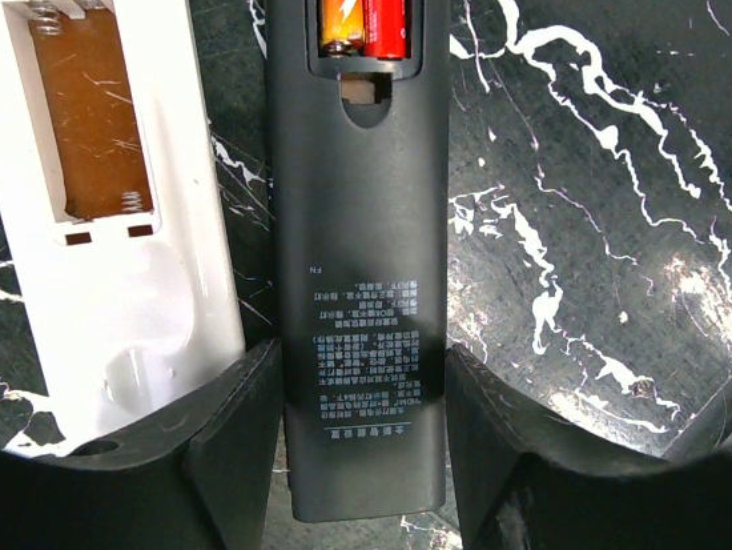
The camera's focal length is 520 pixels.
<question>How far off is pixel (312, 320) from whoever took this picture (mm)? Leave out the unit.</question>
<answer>135</answer>
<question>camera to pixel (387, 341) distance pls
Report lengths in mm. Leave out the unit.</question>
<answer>139</answer>
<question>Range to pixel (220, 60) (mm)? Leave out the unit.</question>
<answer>136</answer>
